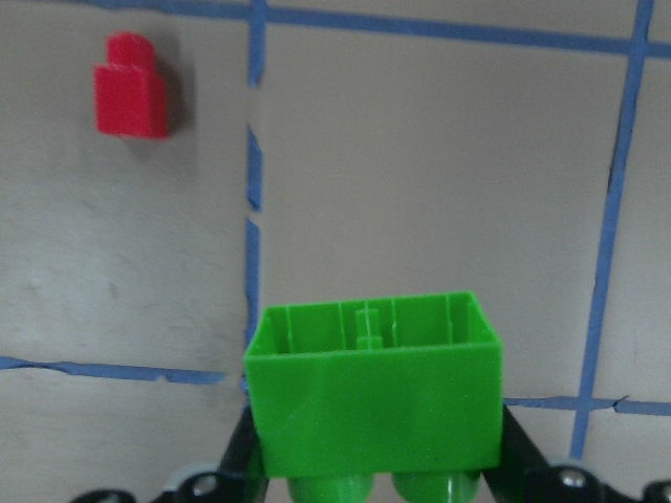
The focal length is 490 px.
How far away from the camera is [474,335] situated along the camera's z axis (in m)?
0.141

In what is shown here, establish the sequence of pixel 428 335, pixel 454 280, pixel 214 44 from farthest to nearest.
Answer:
pixel 454 280 → pixel 214 44 → pixel 428 335

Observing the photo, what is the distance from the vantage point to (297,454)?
0.131m

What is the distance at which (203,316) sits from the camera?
0.334m

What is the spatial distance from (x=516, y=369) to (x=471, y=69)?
8.06 inches

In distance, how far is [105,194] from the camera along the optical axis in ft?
1.044

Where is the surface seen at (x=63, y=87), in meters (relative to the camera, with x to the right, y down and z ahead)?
(-0.173, -0.103, 0.306)

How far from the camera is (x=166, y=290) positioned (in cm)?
33.0

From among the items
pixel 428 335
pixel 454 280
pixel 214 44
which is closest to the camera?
pixel 428 335

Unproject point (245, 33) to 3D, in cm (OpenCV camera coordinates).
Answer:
(-5.7, -13.5, 30.1)

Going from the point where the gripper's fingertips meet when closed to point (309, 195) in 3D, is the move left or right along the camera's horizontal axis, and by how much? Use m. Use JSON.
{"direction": "left", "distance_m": 0.030}

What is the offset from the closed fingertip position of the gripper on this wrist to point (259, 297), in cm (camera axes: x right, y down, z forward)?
(-6.5, -2.7, 17.1)

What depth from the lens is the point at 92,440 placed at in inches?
13.74

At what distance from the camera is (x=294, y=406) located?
12.6 centimetres

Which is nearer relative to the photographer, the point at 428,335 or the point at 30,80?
the point at 428,335

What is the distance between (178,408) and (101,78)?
222mm

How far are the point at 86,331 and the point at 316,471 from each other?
26.2 centimetres

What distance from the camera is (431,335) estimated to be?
14.8 cm

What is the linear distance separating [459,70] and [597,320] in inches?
7.61

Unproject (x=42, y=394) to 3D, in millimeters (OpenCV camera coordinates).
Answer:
(-208, 101, 343)

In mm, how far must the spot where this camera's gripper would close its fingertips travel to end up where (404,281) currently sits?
178

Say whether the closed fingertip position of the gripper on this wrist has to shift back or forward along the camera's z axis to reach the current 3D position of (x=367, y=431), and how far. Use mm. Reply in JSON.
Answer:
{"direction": "back", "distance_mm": 32}

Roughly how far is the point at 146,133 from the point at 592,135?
0.912 feet

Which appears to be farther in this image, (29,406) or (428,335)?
(29,406)

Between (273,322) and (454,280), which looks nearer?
(273,322)

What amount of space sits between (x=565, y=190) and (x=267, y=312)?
24.9cm

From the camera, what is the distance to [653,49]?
0.305m
